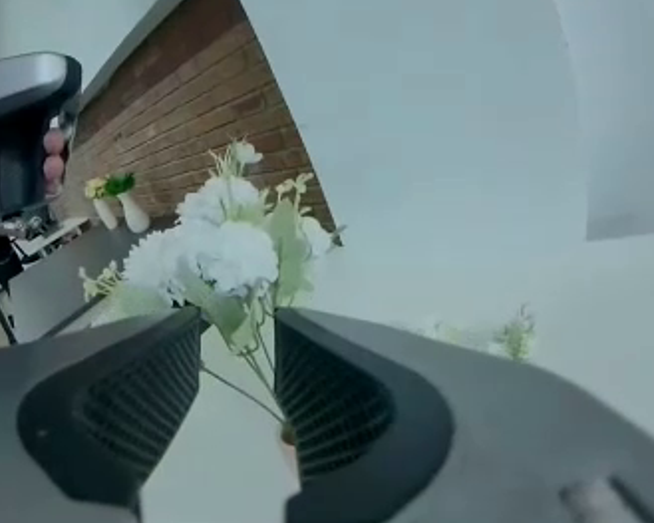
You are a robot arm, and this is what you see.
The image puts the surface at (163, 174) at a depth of 105cm.
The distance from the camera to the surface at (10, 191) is 13cm.
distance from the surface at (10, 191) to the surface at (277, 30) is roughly 42cm
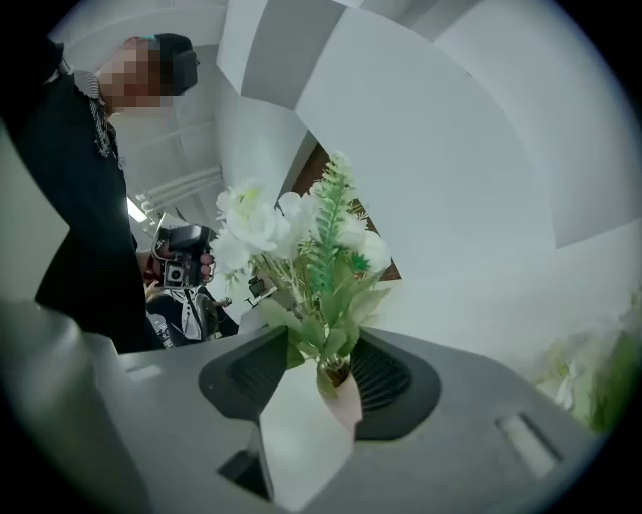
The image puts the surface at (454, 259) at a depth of 31cm.
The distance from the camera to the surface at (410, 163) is 30cm.
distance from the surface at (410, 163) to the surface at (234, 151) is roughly 157cm
